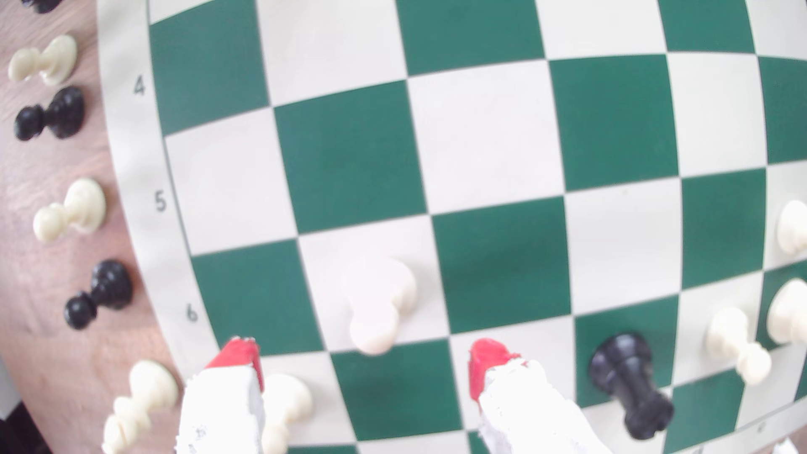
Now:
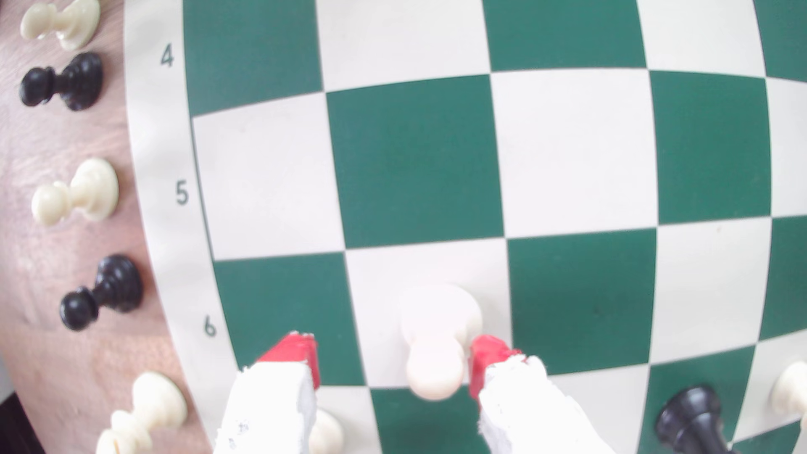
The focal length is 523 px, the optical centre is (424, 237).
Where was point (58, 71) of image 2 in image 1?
[45, 106]
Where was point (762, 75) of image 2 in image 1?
[662, 51]
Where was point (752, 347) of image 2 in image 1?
[675, 296]
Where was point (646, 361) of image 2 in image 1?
[569, 312]
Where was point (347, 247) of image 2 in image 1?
[299, 234]
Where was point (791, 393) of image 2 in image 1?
[723, 338]
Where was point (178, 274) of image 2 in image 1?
[162, 270]
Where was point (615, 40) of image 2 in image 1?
[515, 37]
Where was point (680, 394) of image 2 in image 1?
[608, 340]
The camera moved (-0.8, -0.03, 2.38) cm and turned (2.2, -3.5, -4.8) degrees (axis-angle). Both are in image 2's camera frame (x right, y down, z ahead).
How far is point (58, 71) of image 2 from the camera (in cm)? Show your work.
In image 1: (45, 106)
Lens distortion: too large to triangulate
Depth by eye ≈ 11.8 cm
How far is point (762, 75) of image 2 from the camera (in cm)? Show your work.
In image 1: (662, 51)
Lens distortion: too large to triangulate
Depth by eye ≈ 10.0 cm
